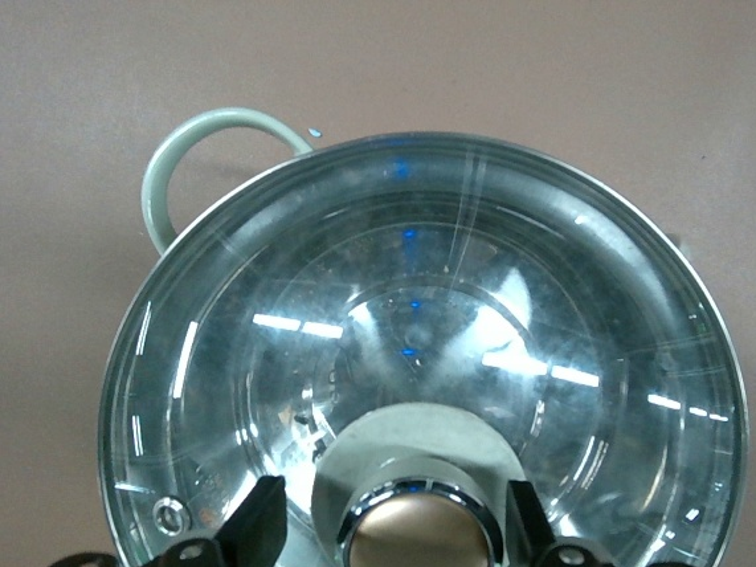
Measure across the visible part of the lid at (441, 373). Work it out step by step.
Actual size ≈ 22.8 cm
Edges: (101, 439), (721, 320)
Size in the image = √((721 − 101)² + (439 − 320)²) = 631 px
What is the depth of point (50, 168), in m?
0.307
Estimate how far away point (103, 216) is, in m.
0.311
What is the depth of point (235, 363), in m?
0.216
